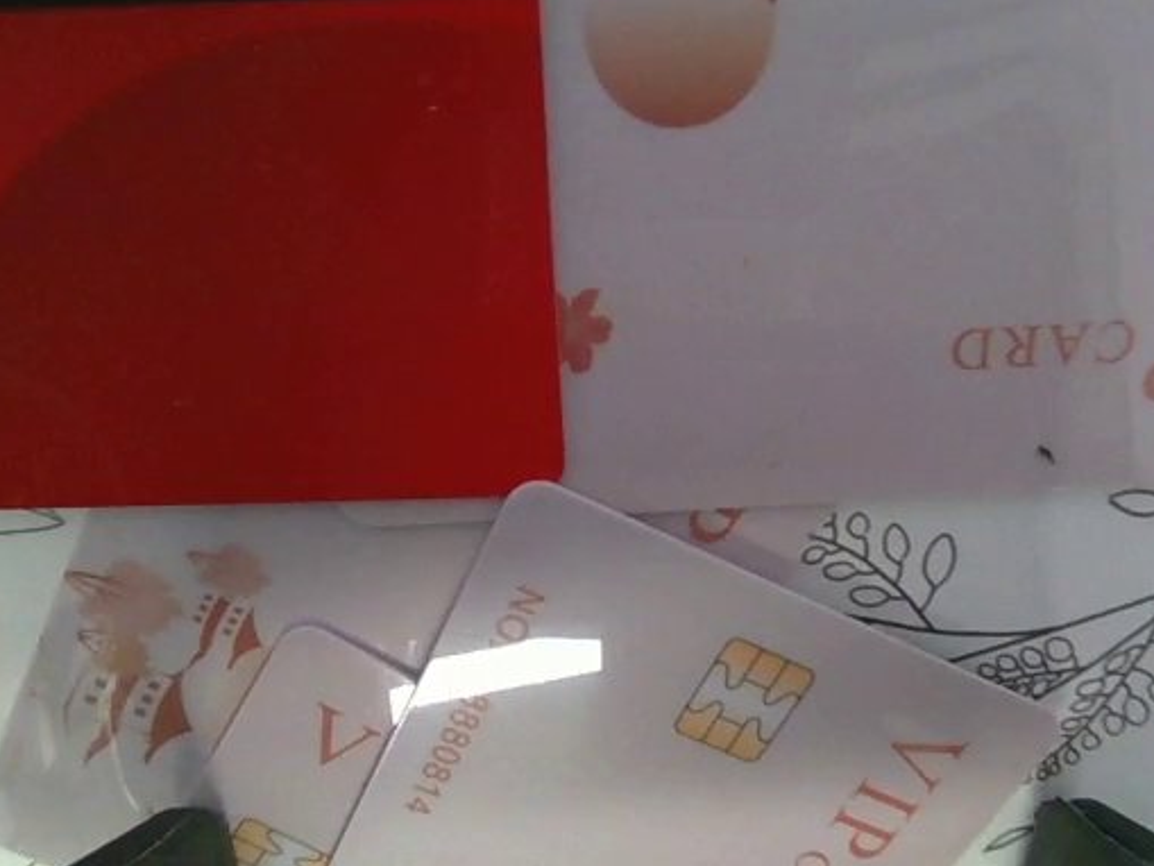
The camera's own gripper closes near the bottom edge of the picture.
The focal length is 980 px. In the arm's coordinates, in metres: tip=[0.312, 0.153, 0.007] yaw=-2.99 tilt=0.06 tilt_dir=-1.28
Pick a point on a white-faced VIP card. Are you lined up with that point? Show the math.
White-faced VIP card: at (692, 776)
Spot straight below the gripper: (640, 855)
Gap right in the image ≈ 0.005 m
Gap up in the image ≈ 0.009 m
Image right, in the arm's axes = (cos(yaw), sin(yaw)) = (cos(-2.99), sin(-2.99)) = (-0.989, -0.151)
Image up, in the arm's axes = (-sin(yaw), cos(yaw)) = (0.151, -0.989)
Move = gap right × image right + gap up × image up = 0.005 × (-0.989, -0.151) + 0.009 × (0.151, -0.989) = (-0.004, -0.010) m
Target = tip + move = (0.312, 0.153) + (-0.004, -0.010) = (0.308, 0.143) m
Distance to move = √((-0.004)² + (-0.010)²) = 0.011 m
Lined up (within 0.02 m)? 0.011 < 0.02, so yes
